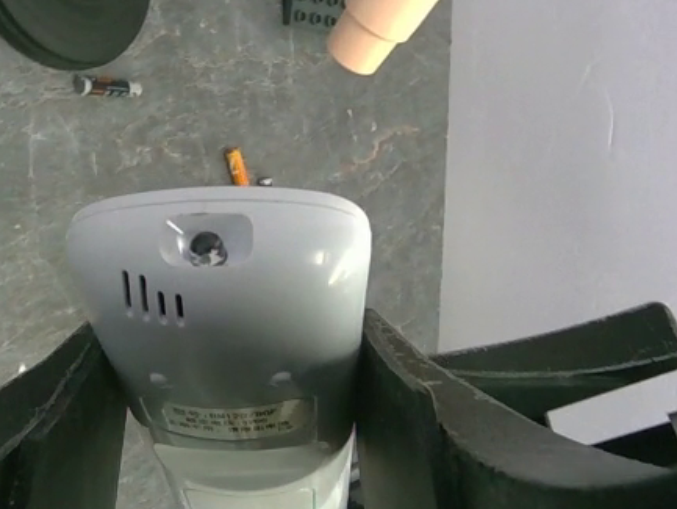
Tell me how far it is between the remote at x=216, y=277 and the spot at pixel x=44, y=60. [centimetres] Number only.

28.5

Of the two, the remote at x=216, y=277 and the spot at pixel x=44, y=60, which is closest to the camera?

remote at x=216, y=277

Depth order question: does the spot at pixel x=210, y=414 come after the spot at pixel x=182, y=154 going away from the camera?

no

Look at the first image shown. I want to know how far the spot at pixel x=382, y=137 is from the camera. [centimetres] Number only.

67.1

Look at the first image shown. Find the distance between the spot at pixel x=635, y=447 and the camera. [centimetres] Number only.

24.1

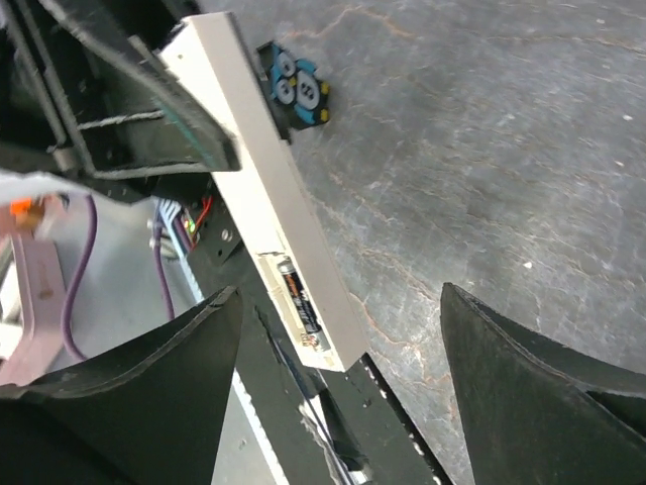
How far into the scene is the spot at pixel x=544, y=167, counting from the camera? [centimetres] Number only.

25.5

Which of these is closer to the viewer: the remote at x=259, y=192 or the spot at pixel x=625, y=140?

remote at x=259, y=192

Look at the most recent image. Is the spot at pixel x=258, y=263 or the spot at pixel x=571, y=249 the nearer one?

spot at pixel x=258, y=263

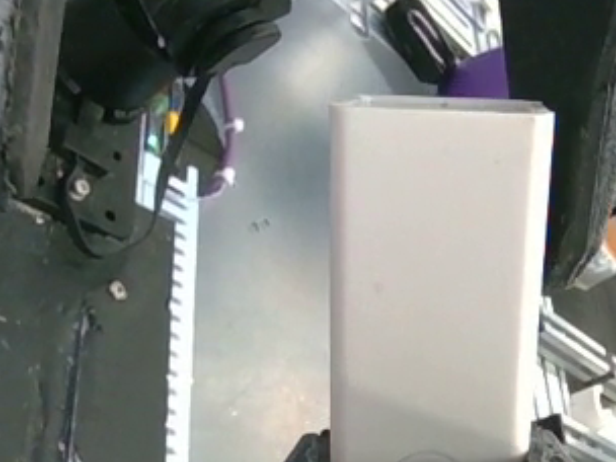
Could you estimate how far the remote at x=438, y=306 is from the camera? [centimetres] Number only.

11.4

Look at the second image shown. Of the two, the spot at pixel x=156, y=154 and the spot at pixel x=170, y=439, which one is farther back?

spot at pixel x=156, y=154

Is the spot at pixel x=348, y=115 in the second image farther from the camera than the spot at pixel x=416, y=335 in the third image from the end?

no

